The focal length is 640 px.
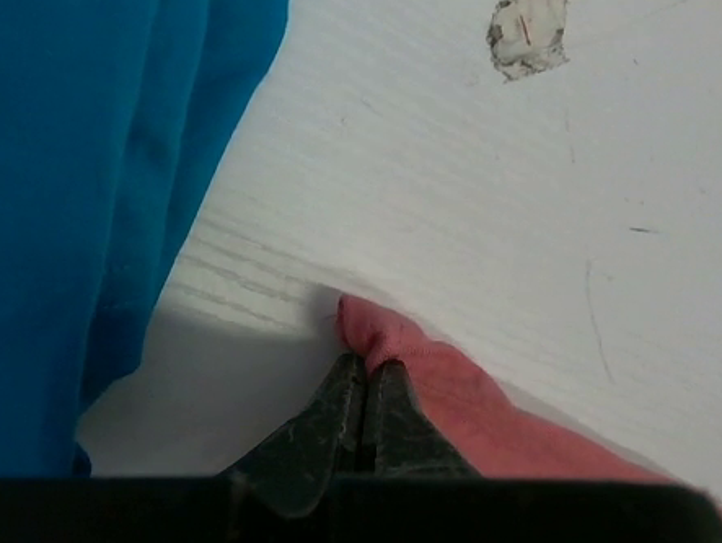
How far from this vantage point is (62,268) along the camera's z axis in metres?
0.094

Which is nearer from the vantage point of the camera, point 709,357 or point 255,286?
point 255,286

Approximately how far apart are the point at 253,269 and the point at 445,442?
2.66 inches

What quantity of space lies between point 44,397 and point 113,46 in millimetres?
52

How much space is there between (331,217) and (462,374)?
5.4 centimetres

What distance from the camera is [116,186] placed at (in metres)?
0.097

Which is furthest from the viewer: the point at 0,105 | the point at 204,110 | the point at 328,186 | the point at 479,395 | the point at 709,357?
the point at 709,357

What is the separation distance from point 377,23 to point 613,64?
7.7 cm

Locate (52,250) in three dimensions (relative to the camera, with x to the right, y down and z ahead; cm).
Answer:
(-4.4, -0.3, 9.3)

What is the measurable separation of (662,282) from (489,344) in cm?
7.0

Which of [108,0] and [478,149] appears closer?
[108,0]

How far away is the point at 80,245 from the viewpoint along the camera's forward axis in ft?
0.311

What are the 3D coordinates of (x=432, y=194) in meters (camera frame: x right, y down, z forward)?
(0.018, -0.019, 0.161)

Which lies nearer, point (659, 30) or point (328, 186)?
point (328, 186)

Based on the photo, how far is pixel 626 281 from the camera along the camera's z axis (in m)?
0.193

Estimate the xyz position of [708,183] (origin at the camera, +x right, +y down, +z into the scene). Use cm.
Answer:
(11.5, -2.9, 20.6)

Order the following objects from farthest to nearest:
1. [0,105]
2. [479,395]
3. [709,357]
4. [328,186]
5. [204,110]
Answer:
[709,357], [479,395], [328,186], [204,110], [0,105]

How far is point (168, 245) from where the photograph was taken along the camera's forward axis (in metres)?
0.127

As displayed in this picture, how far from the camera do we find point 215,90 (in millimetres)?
125

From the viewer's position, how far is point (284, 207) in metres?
0.145

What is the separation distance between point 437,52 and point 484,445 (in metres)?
0.105

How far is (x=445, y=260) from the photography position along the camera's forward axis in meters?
0.165

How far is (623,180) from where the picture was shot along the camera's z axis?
0.622 feet
